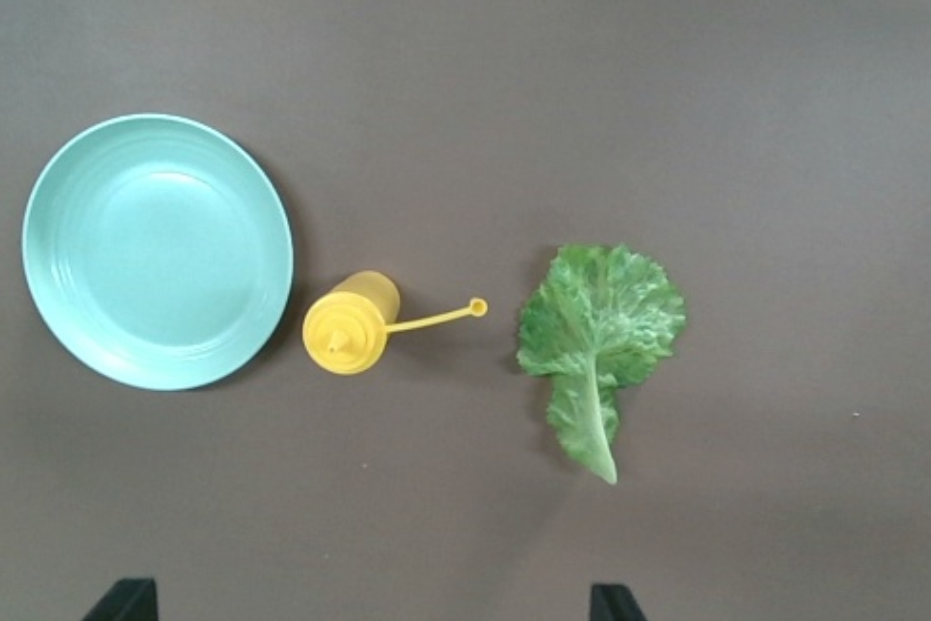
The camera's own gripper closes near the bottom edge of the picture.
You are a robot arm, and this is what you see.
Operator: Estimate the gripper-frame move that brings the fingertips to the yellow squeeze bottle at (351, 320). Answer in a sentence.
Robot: Shift 30 mm left, 37 mm up and 253 mm forward.
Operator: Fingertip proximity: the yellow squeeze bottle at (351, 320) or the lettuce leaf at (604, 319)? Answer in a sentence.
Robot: The yellow squeeze bottle is the closer one.
